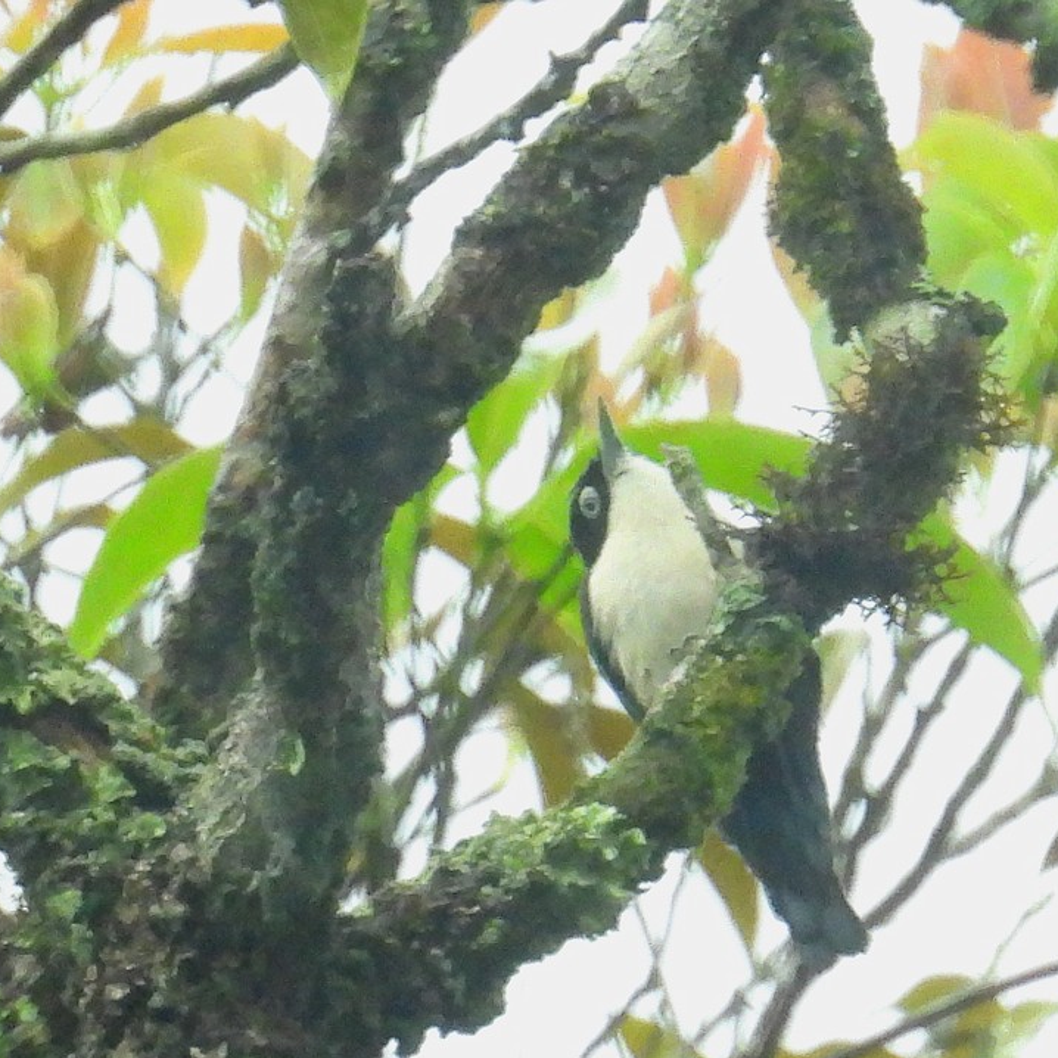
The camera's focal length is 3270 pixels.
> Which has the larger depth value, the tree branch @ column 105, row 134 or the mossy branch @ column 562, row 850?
The tree branch.
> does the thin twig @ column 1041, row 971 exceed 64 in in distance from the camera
Nope.
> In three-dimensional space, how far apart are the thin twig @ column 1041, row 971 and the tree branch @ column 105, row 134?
11.9 in.
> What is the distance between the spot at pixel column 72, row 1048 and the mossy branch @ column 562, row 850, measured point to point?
3.9 in.
